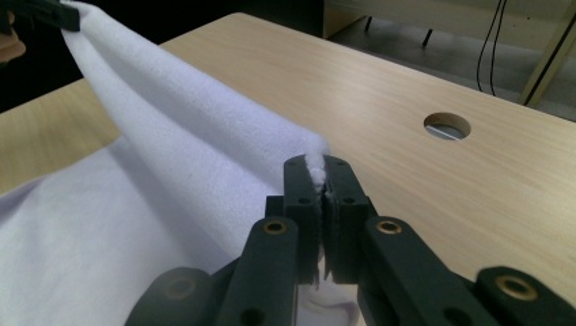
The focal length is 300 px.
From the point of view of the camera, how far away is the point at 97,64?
260 mm

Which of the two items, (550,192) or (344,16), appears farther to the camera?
(344,16)

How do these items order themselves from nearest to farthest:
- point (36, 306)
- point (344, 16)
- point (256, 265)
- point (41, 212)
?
point (256, 265)
point (36, 306)
point (41, 212)
point (344, 16)

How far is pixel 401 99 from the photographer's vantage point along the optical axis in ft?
1.250

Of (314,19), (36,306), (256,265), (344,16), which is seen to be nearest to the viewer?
(256,265)

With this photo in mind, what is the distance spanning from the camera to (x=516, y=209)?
0.256 m

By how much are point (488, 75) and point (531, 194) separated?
4.832ft

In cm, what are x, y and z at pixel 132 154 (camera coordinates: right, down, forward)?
(-19.7, -1.2, 37.6)

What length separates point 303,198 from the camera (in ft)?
0.259

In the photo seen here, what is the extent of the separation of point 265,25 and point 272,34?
5.6 cm

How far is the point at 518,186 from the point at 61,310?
41.8cm

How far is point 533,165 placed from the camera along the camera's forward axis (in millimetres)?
286

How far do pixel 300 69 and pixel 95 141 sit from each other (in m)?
0.316

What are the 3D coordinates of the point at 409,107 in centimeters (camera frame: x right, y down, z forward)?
(15.4, -7.0, 36.8)

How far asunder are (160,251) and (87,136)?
0.253 m

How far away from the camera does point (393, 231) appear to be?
67mm

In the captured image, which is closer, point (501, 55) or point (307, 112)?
point (307, 112)

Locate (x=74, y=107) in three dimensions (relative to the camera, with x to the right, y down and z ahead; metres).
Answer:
(-0.348, -0.091, 0.478)

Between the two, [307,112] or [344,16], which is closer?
[307,112]

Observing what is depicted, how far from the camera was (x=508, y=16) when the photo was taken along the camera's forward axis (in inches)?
44.77

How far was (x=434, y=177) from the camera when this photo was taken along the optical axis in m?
0.291

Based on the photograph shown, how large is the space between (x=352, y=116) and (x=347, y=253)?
31.3 cm

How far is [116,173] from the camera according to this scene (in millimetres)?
356
